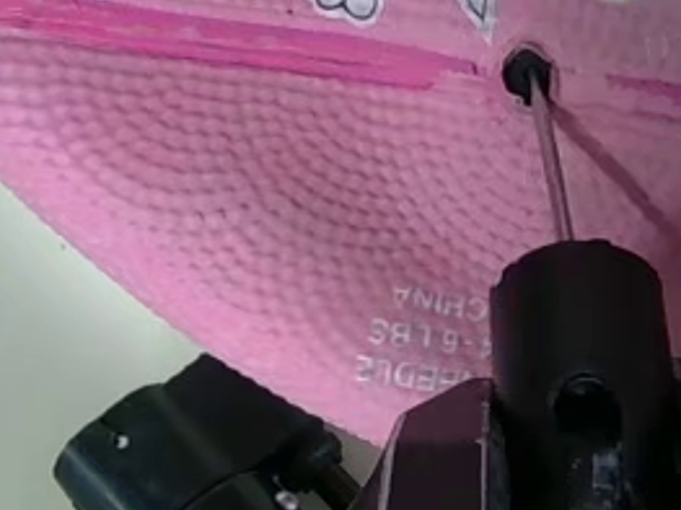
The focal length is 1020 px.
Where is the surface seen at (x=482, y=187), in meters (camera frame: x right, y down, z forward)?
(0.018, -0.008, 0.125)

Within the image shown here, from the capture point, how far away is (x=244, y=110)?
0.127 meters

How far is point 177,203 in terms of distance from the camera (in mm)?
124

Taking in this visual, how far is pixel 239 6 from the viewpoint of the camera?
12.8 centimetres

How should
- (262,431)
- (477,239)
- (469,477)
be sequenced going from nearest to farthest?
(469,477) < (477,239) < (262,431)

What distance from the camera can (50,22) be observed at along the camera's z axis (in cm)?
12.5

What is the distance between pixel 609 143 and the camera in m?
0.118

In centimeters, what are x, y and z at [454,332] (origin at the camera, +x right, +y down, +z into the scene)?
(1.4, 0.9, 12.3)

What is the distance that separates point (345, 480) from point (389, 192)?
10.0 cm

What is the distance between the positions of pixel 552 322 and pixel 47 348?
0.580 feet

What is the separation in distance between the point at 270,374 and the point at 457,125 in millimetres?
38

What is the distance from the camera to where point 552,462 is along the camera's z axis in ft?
0.279

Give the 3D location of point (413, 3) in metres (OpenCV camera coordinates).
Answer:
(0.009, -0.030, 0.127)

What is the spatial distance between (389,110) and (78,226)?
0.040 metres

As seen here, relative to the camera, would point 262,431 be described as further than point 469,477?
Yes

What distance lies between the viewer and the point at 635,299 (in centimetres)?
8.9

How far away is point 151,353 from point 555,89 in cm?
13.5

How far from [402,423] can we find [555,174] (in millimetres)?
40

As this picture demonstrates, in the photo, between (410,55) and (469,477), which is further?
(410,55)

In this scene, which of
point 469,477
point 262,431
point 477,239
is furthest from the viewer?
point 262,431

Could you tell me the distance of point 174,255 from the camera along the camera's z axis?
0.411 feet

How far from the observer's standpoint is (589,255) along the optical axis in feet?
0.302

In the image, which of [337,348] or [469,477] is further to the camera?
[337,348]
